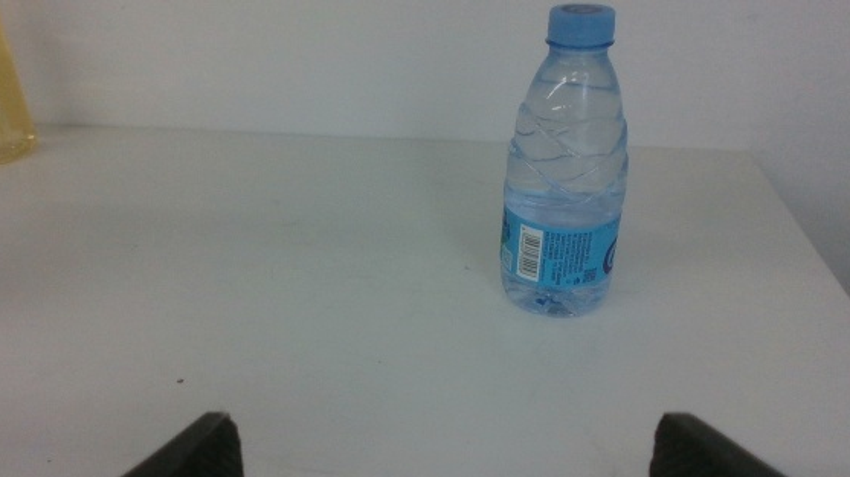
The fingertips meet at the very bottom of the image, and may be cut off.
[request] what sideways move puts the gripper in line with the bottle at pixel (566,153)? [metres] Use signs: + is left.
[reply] -0.067
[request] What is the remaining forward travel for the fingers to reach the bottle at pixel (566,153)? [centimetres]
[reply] 23.2
